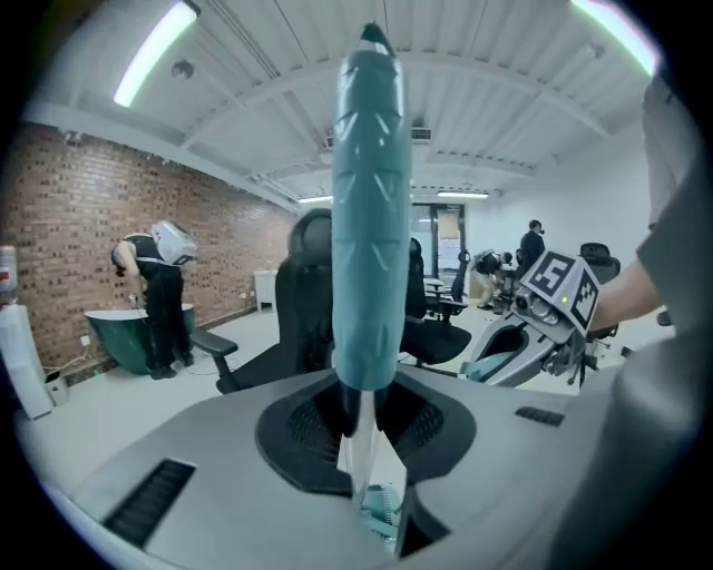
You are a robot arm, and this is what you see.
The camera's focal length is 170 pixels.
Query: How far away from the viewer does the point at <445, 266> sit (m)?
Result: Maybe 4.464 metres.
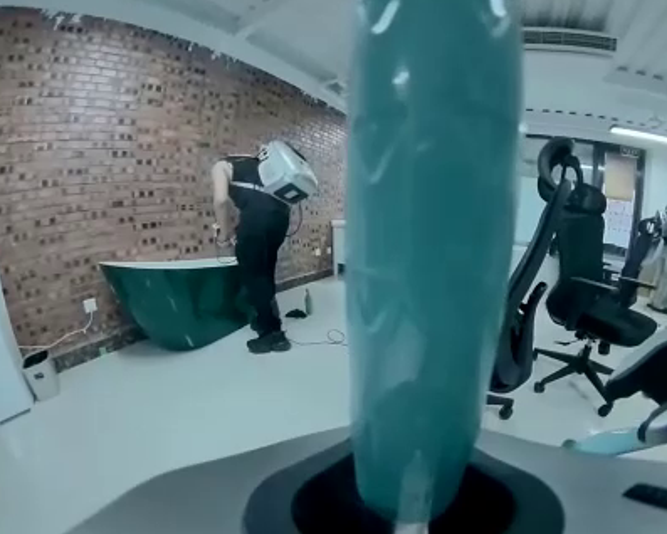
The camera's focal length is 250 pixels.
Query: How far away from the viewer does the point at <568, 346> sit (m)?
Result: Maybe 1.310 metres.
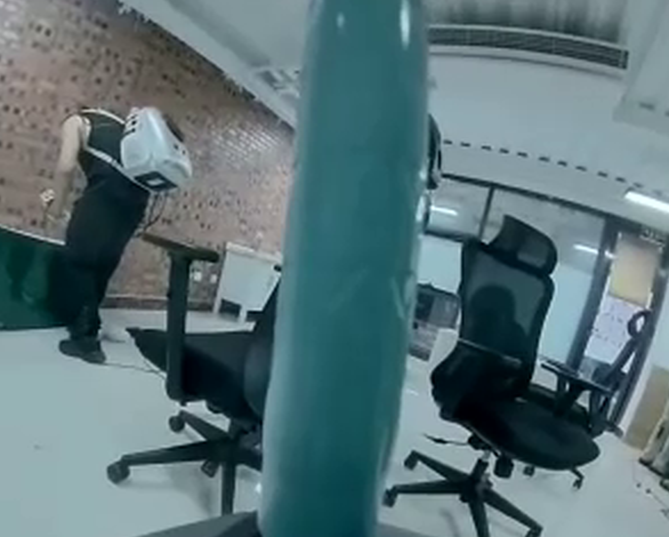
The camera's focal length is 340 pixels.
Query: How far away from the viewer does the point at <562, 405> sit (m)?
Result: Maybe 1.193 metres.
